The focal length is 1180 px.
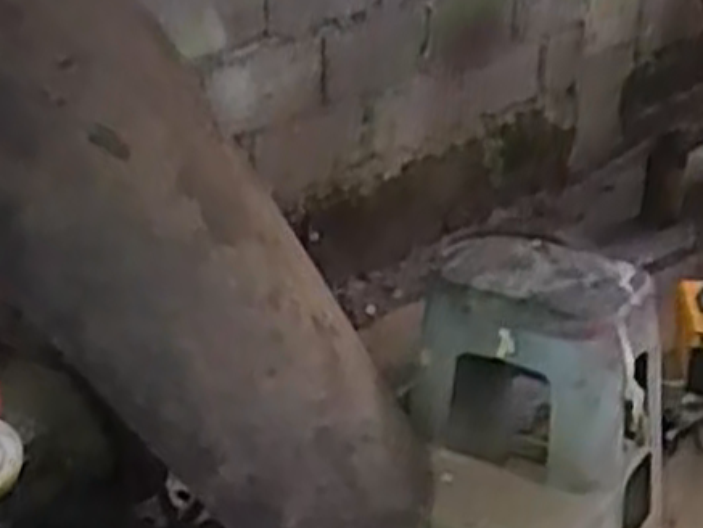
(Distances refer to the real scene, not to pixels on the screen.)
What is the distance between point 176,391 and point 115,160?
317 mm

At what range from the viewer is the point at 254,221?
161.4 centimetres

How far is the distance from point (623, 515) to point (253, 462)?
0.826 m

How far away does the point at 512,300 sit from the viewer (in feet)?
6.338

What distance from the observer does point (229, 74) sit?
2609 millimetres

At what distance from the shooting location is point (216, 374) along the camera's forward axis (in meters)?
1.587

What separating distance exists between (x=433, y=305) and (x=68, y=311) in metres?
0.672

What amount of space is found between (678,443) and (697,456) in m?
0.056

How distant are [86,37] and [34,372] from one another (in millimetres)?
646

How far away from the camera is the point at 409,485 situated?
1.816 metres

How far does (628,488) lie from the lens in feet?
6.827

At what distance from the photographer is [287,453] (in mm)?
1625

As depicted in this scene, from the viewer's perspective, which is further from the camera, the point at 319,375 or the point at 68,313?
the point at 319,375

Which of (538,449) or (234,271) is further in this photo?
(538,449)

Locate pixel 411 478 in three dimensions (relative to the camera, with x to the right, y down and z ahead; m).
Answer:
(0.092, 0.333, 1.829)

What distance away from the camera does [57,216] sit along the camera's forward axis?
4.837ft

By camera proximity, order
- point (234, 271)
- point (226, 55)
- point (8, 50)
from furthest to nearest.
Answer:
point (226, 55), point (234, 271), point (8, 50)

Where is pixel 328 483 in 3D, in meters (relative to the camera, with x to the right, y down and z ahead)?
(-0.032, 0.307, 1.644)

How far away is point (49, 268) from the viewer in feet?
4.867

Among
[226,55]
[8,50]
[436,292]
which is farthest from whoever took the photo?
[226,55]

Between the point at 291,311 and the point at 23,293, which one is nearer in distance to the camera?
the point at 23,293

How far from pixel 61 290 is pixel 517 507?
82.5cm

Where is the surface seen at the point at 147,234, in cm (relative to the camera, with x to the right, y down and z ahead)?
(-27.0, -3.9, 154.3)
